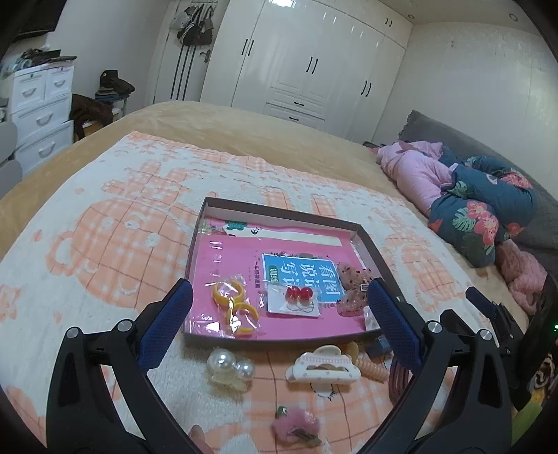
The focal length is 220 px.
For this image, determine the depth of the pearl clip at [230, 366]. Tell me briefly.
6.0 inches or so.

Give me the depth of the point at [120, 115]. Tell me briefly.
Close to 60.0 inches.

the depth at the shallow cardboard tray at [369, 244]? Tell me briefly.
The shallow cardboard tray at [369, 244] sits about 15.2 inches away.

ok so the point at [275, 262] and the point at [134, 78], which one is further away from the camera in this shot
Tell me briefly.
Probably the point at [134, 78].

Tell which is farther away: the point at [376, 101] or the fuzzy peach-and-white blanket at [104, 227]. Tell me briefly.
The point at [376, 101].

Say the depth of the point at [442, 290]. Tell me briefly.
Somewhere near 14.7 inches.

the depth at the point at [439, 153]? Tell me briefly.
Close to 50.5 inches.

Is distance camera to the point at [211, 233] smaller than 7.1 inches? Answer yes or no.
No

